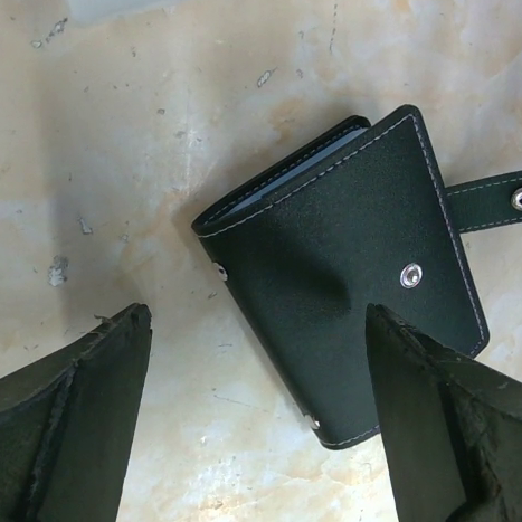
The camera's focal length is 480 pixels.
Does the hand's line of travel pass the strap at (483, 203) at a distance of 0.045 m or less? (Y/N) N.
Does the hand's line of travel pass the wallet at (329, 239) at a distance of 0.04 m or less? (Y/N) Y.
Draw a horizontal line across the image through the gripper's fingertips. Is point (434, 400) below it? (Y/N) Y.
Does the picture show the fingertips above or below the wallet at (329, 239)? Below.
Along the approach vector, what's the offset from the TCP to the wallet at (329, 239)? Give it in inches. Roughly 0.7 in.
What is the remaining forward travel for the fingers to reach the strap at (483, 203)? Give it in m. Approximately 0.050 m.
